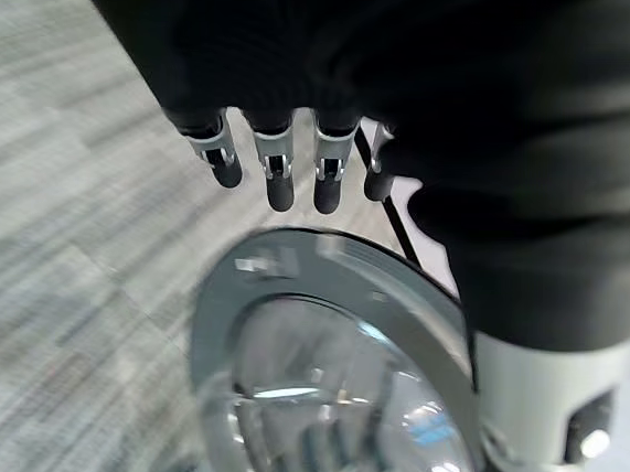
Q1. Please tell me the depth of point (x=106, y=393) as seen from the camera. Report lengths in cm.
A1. 53.6 cm

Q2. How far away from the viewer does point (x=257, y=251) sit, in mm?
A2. 325 mm

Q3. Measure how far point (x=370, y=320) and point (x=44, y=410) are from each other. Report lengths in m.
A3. 0.504 m

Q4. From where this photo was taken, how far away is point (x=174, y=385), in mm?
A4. 622 mm

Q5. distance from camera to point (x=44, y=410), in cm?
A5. 47.2 cm

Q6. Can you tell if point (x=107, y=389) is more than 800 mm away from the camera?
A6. nope

